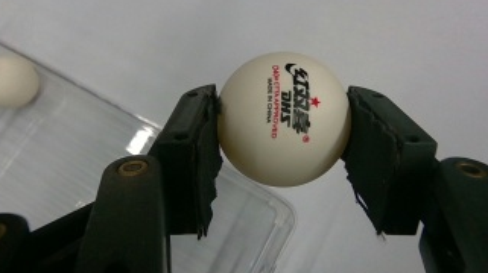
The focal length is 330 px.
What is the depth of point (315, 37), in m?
0.283
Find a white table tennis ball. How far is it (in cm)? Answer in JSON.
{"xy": [8, 82], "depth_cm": 23.9}
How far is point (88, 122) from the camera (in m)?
0.266
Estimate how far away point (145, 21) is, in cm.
28.8
